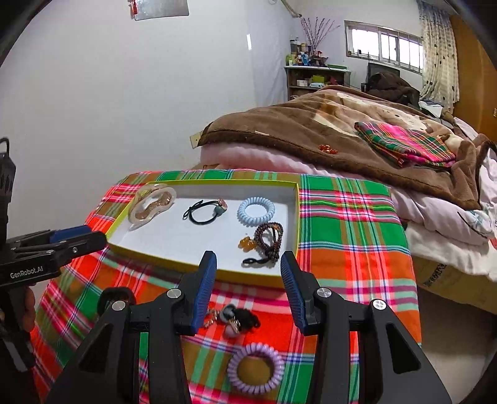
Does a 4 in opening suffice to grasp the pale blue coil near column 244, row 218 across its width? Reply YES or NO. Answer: YES
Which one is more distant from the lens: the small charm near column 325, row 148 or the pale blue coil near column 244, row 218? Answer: the small charm
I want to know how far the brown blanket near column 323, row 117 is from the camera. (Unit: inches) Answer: about 23.8 in
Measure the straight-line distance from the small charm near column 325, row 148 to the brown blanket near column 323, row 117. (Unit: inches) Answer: about 9.0 in
